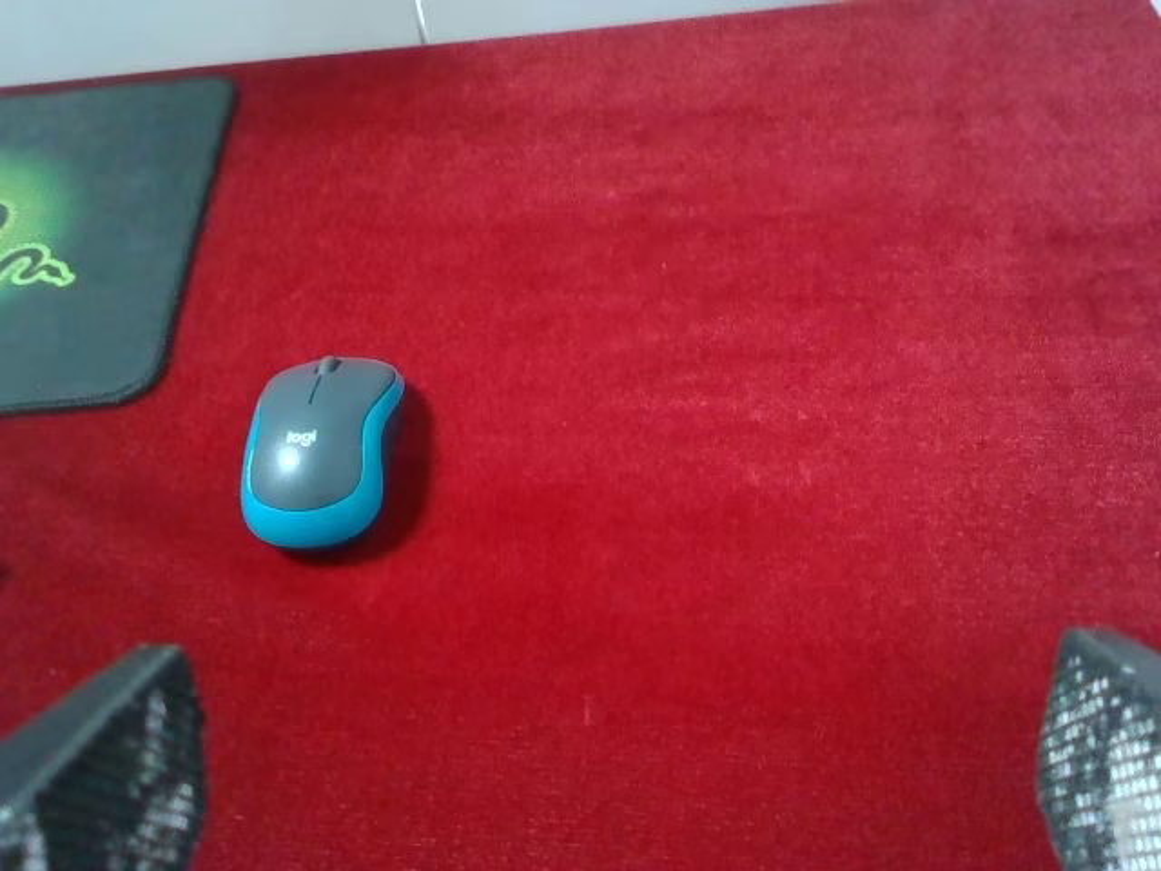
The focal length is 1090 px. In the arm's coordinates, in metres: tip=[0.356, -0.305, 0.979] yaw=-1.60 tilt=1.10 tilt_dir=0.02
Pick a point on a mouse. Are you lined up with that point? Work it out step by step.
Mouse: pixel (323, 416)
Spot straight below the gripper: below the image
Error right in the image ~ -0.123 m
Error up in the image ~ 0.231 m
Image right, in the arm's axes = (cos(yaw), sin(yaw)) = (cos(-1.60), sin(-1.60)) = (-0.029, -1.000)
Image up, in the arm's axes = (-sin(yaw), cos(yaw)) = (1.000, -0.029)
Move = error right * image right + error up * image up = -0.123 * (-0.029, -1.000) + 0.231 * (1.000, -0.029) = (0.235, 0.116) m
Goal = tip + move = (0.356, -0.305) + (0.235, 0.116) = (0.591, -0.189) m
Length of the move = sqrt(0.235**2 + 0.116**2) = 0.262 m
Lined up (within 0.02 m)? 0.262 >= 0.02, so no
